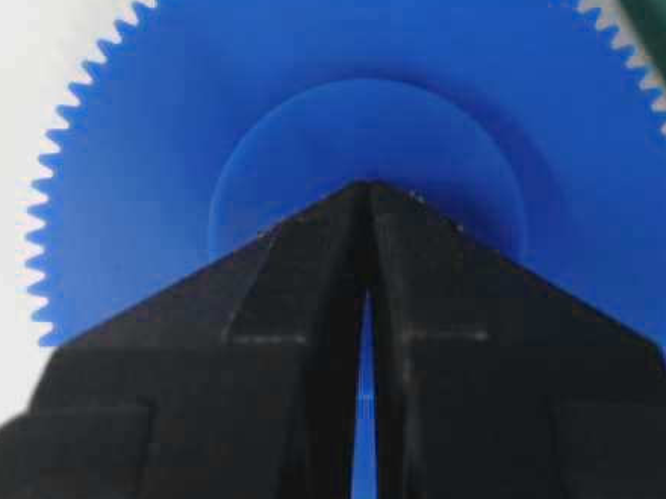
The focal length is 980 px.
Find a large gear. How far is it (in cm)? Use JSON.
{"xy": [320, 59], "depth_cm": 17.1}
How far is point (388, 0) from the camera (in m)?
0.17
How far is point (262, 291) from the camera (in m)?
0.10
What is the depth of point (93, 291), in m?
0.17
